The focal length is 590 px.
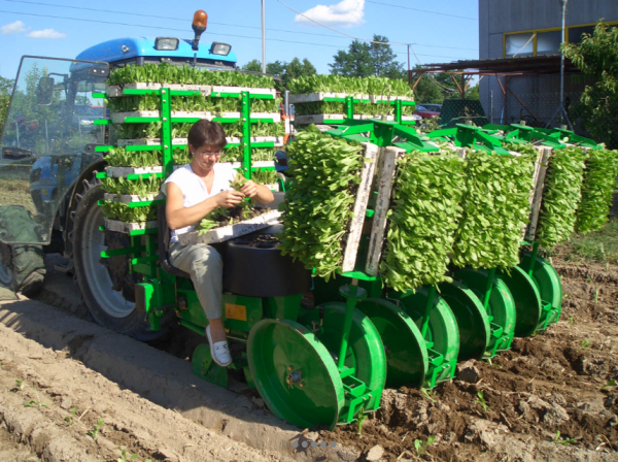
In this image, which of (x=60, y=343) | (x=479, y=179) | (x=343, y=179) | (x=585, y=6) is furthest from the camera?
(x=585, y=6)

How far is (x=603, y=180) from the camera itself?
4.69 metres

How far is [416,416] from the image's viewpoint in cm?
346

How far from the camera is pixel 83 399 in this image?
3.98 metres

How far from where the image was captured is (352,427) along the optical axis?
344 centimetres

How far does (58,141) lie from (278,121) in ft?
7.48

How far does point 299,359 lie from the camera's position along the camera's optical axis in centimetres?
350

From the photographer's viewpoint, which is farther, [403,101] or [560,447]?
[403,101]

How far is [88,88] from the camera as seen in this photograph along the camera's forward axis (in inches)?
226

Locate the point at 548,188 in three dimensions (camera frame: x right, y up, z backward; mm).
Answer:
(1794, 320, -4410)

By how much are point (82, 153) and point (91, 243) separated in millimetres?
850

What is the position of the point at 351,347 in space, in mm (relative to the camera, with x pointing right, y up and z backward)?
(255, -690, -3506)

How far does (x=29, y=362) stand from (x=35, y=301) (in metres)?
1.81

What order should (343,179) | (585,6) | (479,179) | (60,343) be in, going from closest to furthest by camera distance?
(343,179), (479,179), (60,343), (585,6)

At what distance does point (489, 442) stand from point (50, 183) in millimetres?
4593

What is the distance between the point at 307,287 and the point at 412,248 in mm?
816

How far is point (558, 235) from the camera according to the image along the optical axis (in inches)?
178

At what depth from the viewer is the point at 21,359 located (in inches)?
185

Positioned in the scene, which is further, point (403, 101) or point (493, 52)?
point (493, 52)

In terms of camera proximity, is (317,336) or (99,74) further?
(99,74)

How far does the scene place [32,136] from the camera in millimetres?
5816

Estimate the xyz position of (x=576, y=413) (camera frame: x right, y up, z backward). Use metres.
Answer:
(1.57, -1.07, -3.46)

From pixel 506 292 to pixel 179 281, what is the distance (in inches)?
97.2
